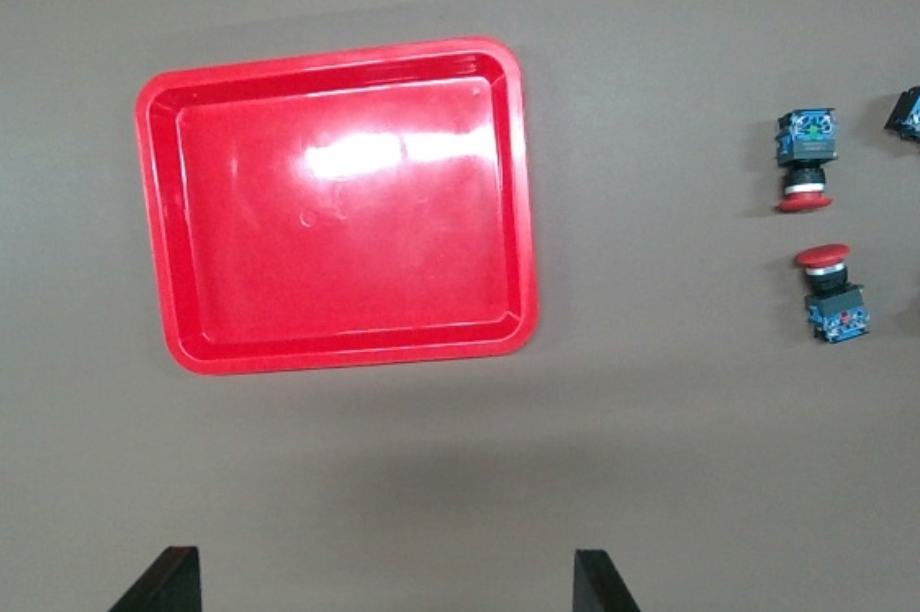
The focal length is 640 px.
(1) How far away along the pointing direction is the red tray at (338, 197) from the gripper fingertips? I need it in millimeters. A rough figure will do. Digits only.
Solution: 418
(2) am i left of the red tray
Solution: No
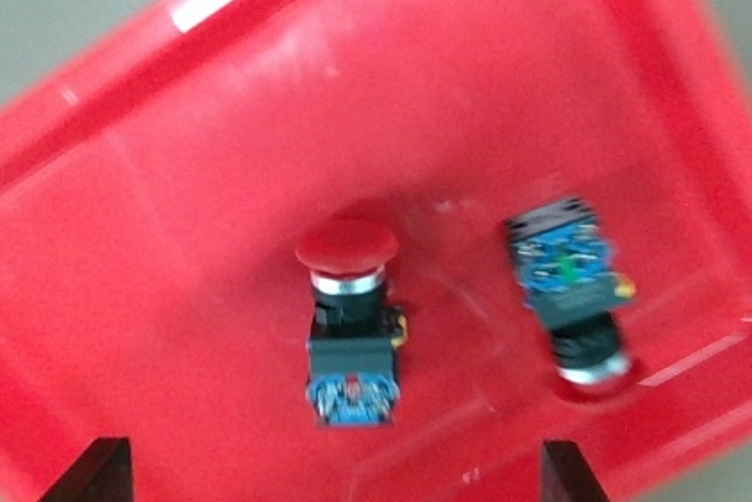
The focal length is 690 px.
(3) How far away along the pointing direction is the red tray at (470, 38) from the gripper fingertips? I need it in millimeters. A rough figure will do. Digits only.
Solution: 111
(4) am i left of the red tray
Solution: Yes
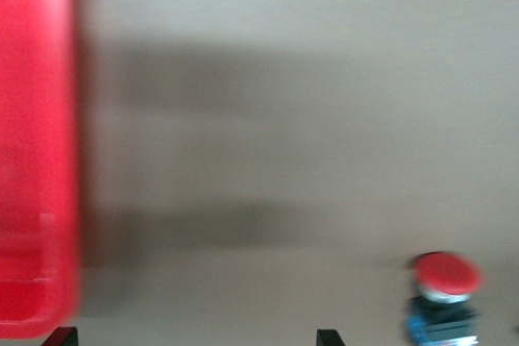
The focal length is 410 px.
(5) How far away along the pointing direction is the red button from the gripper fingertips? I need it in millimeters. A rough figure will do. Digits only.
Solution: 112
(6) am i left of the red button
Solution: Yes
